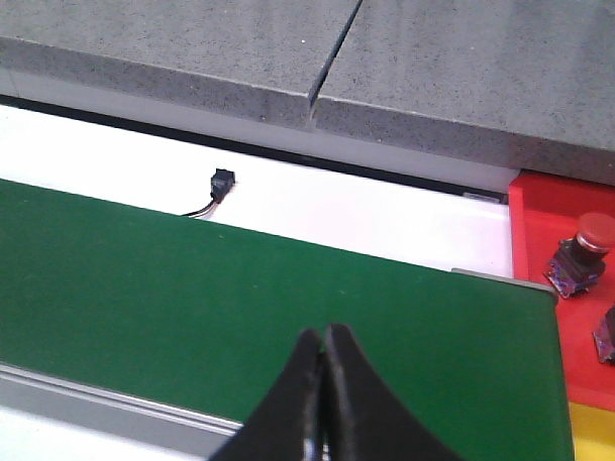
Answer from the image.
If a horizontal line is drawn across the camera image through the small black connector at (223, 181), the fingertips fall below it.
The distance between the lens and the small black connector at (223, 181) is 52 centimeters.
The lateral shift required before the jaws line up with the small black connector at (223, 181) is 11 centimeters left.
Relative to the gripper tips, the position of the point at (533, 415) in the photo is lower.
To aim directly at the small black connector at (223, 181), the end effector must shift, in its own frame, down.
